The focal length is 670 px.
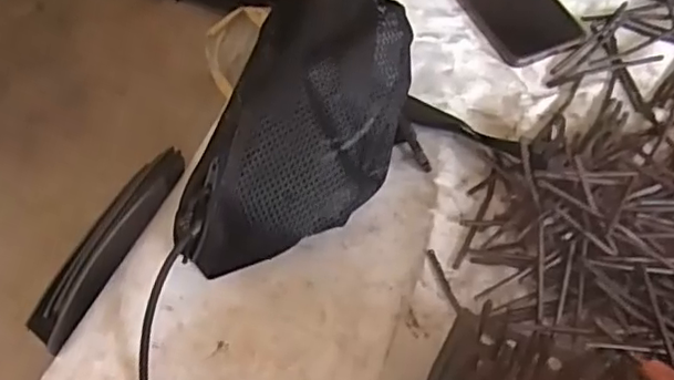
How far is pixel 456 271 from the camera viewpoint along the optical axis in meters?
0.468

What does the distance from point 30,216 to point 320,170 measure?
3.019 feet

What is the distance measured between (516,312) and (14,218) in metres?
1.018

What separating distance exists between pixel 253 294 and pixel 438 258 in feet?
0.427

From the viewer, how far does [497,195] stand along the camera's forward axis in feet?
1.653

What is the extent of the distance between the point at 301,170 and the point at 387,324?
11.6cm

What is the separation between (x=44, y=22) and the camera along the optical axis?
4.752ft

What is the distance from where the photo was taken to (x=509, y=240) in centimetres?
48.0

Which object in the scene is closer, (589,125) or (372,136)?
(372,136)

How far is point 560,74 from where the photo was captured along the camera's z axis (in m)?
0.569

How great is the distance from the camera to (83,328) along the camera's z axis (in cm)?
43.7

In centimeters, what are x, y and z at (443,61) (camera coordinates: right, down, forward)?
(9.0, -10.9, 57.3)

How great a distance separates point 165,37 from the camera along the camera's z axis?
141.8cm

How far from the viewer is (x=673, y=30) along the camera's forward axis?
59.1cm

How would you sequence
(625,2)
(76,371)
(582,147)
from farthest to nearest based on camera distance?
(625,2), (582,147), (76,371)

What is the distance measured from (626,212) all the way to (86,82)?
114.1 cm

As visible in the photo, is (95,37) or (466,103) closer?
(466,103)

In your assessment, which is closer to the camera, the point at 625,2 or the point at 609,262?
the point at 609,262

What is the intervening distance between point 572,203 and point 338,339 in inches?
7.37

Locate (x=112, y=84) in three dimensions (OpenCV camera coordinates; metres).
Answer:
(-0.457, -0.214, 1.340)

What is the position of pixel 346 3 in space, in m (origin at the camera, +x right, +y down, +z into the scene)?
(0.007, -0.143, 0.517)

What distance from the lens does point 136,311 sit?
0.437 m

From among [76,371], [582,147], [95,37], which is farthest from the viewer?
[95,37]
